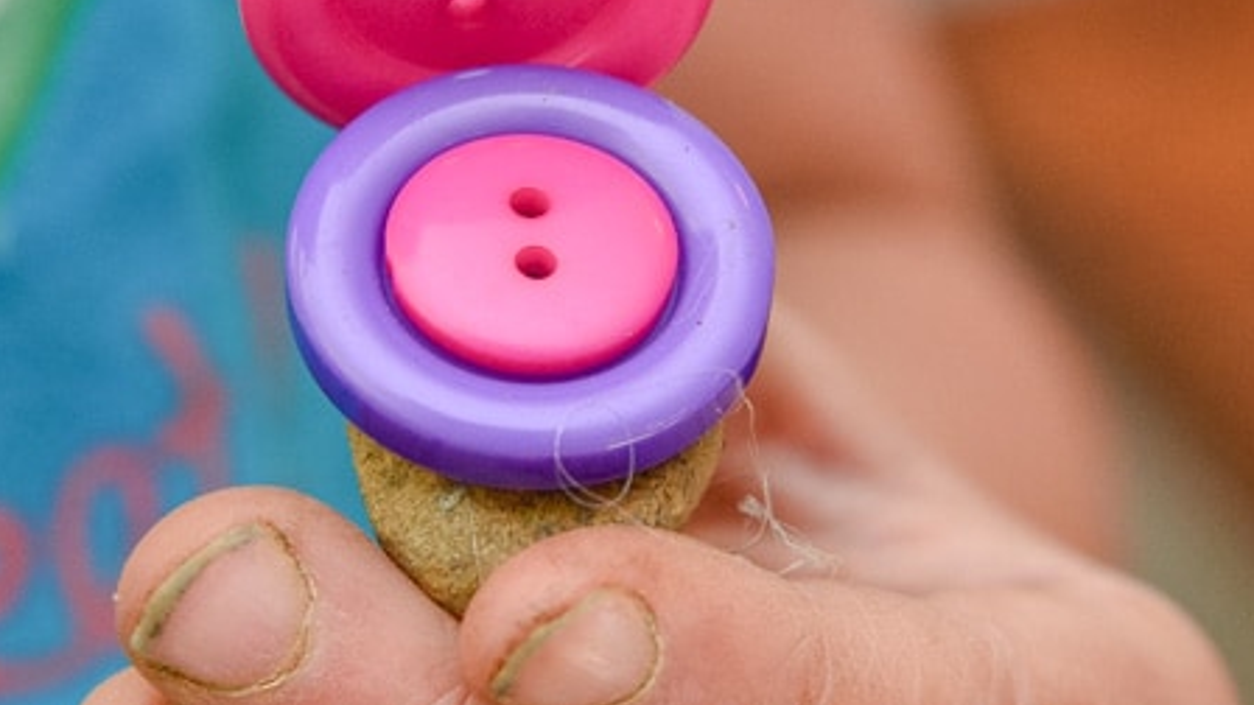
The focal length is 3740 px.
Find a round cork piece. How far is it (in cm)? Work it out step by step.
Position in the image: (508, 518)
Edge pixels: (376, 527), (703, 490)
Size in pixels = sqrt((703 - 376)^2 + (527 - 490)^2) = 329 px
Real size: about 2.0 cm
Distance = focal length * real size / size in pixels = 3740 * 2.0 / 329 = 22.7 cm
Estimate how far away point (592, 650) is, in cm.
21.3
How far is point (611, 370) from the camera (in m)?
0.218
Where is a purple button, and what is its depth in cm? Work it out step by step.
Position in the image: (468, 381)
Edge pixels: (289, 264), (771, 303)
Size in pixels = sqrt((771 - 289)^2 + (303 - 264)^2) = 484 px
Real size: about 2.8 cm
Distance = focal length * real size / size in pixels = 3740 * 2.8 / 484 = 21.6 cm
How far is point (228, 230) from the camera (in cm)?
31.3
